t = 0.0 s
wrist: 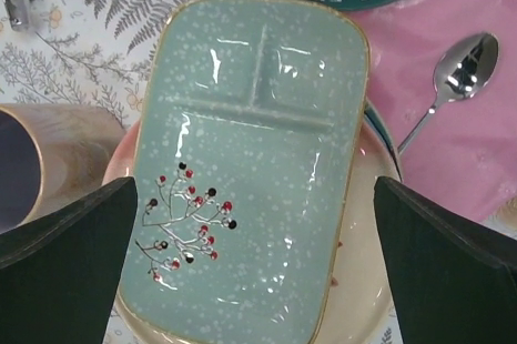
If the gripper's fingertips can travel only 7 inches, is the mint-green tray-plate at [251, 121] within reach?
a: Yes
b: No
a: Yes
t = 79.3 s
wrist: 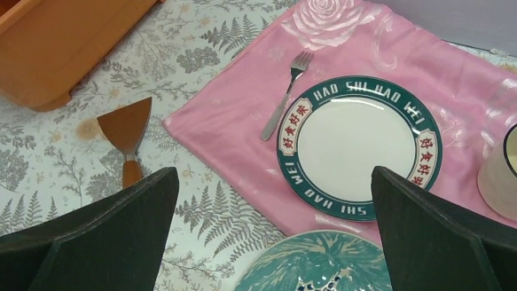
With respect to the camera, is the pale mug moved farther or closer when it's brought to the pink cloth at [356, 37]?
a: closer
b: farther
b: farther
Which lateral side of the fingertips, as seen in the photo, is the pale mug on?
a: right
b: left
a: right
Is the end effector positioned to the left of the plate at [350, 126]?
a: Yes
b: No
a: Yes
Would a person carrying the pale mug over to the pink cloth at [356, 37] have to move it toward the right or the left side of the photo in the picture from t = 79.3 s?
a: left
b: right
a: left
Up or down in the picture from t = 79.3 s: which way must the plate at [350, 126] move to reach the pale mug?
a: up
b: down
b: down
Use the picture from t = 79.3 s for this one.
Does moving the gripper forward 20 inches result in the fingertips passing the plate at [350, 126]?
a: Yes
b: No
a: Yes
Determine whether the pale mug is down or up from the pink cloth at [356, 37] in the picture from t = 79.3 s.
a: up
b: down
b: down
